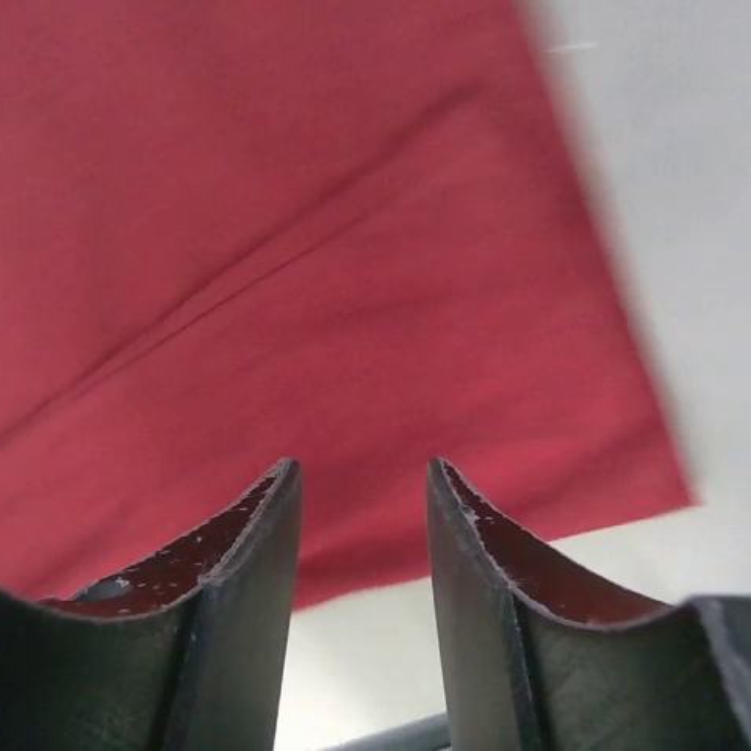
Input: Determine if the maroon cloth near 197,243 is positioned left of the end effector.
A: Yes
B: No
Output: A
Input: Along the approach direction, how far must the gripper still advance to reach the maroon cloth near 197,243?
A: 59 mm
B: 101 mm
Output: B
